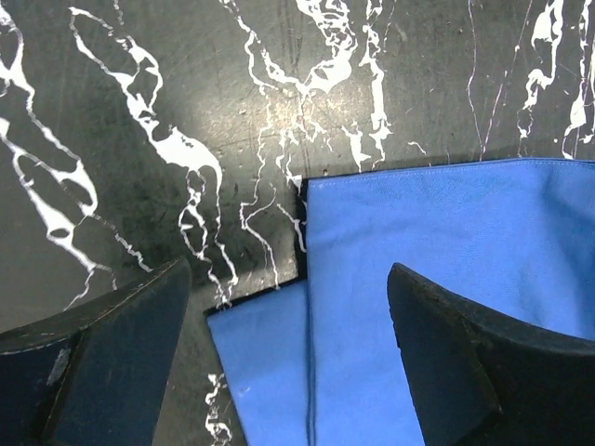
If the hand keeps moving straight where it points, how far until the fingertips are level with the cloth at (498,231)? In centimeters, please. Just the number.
5.3
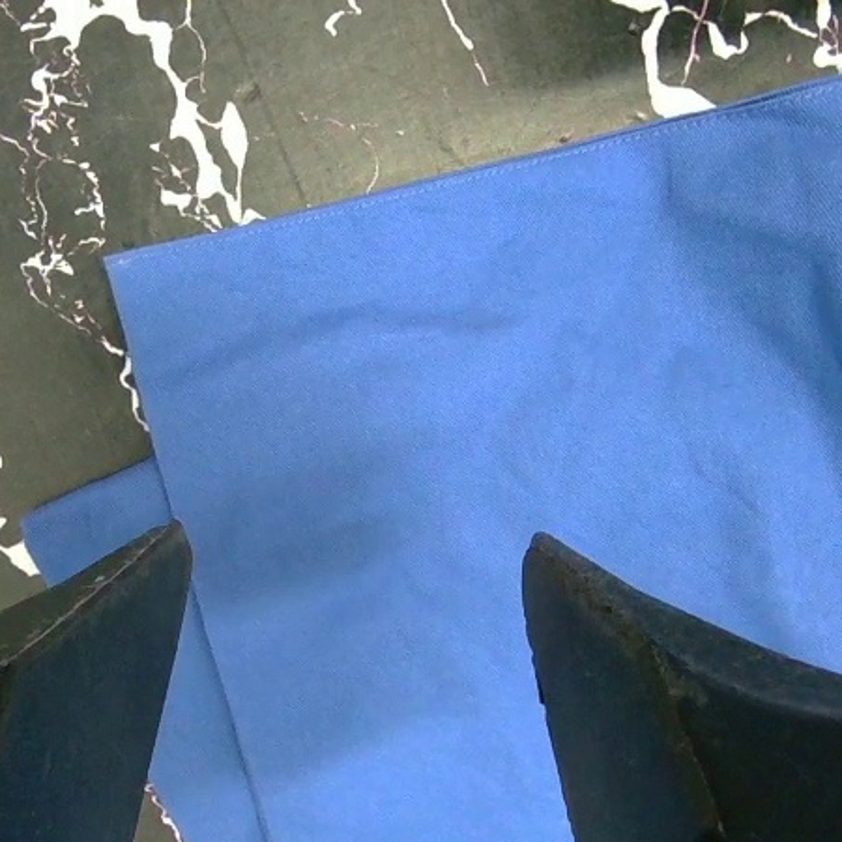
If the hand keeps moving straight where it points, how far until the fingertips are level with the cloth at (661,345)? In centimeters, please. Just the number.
7.7
